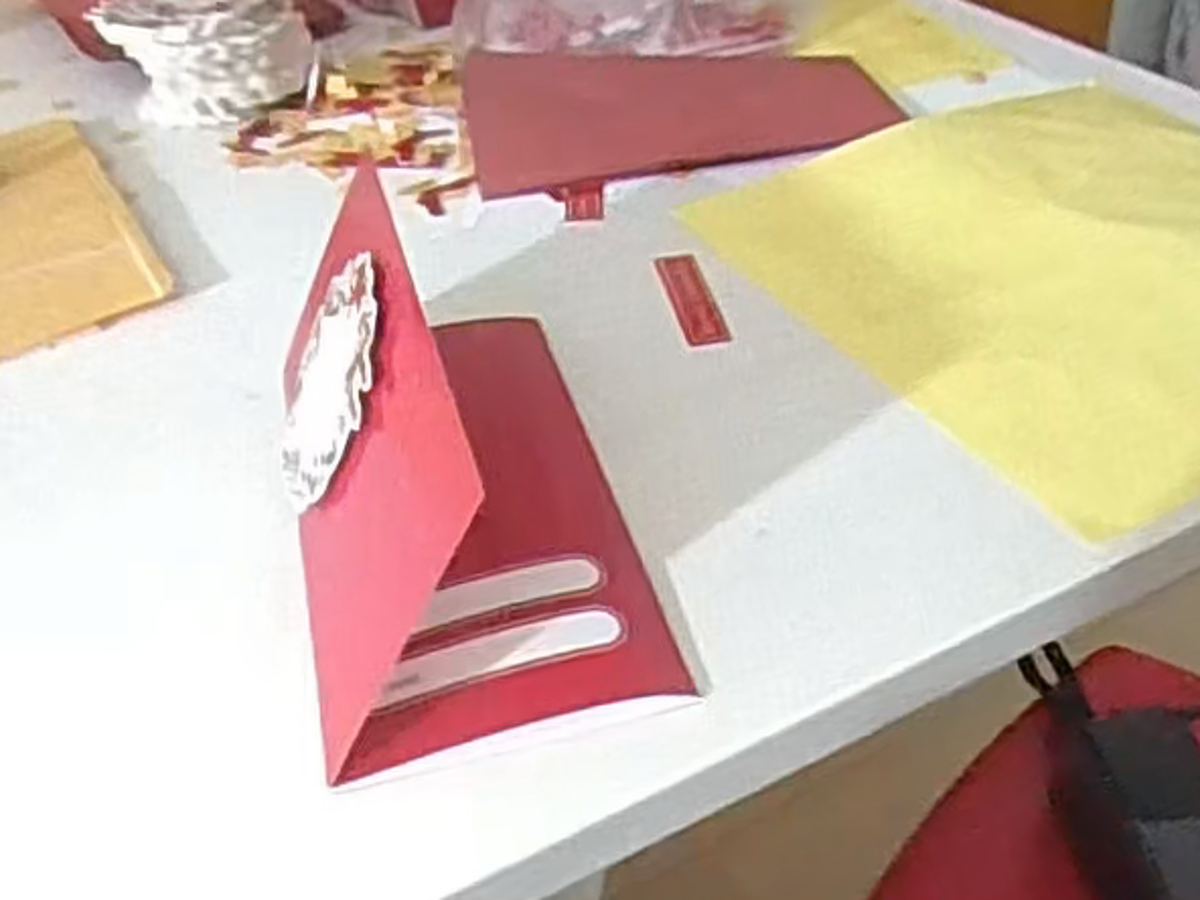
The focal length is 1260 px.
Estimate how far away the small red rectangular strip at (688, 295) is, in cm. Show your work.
Opposite edges: (673, 254), (712, 346)
Real span ≈ 3.4 cm
Apparent span = √((712 − 673)² + (346 − 254)²) = 100 px
Depth = focal length × real span ÷ apparent span = 1260 × 3.4 ÷ 100 = 42.8 cm
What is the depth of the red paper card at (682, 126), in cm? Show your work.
Opposite edges: (465, 117), (905, 117)
Real span ≈ 19.1 cm
Apparent span = 905 − 465 = 440 px
Depth = focal length × real span ÷ apparent span = 1260 × 19.1 ÷ 440 = 54.7 cm
